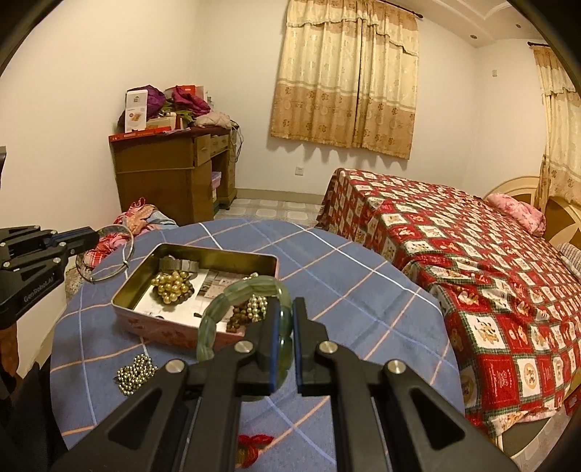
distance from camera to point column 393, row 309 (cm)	29.7
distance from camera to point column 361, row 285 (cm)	34.9
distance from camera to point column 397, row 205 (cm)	76.0
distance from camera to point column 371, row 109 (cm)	176.7
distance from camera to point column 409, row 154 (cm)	200.7
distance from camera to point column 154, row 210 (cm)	115.2
